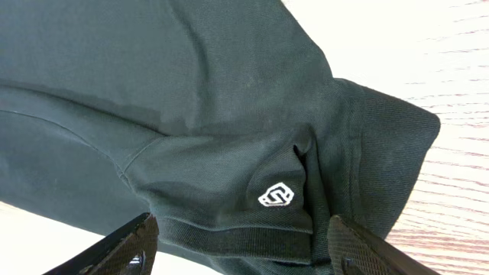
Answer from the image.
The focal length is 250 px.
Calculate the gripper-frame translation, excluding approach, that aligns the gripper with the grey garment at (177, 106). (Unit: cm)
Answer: 5.9 to the left, then 0.3 up
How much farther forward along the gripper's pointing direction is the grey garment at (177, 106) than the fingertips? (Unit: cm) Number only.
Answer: 14.0
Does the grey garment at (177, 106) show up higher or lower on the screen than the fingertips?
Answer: higher
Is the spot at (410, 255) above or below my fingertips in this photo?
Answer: below
